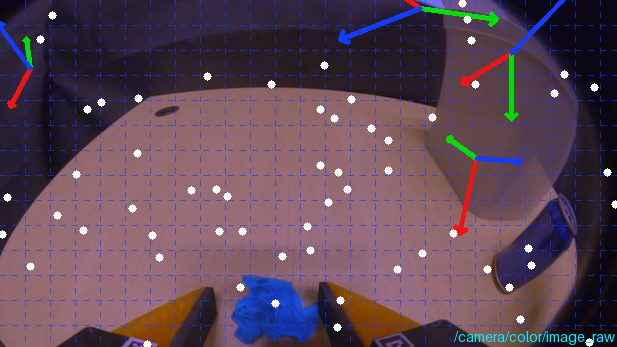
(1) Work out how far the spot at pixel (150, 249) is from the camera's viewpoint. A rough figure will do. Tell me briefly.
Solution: 0.15 m or so.
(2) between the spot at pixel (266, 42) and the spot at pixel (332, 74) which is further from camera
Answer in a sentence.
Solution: I think the spot at pixel (332, 74).
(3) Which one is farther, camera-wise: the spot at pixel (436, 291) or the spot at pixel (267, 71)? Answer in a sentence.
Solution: It's the spot at pixel (267, 71).
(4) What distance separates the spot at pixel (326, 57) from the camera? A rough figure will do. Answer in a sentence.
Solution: It's roughly 0.46 m from the lens.
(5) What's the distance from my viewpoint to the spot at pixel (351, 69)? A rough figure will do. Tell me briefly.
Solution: Roughly 0.48 m.
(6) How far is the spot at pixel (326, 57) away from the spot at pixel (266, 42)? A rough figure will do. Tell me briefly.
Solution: 0.14 m or so.
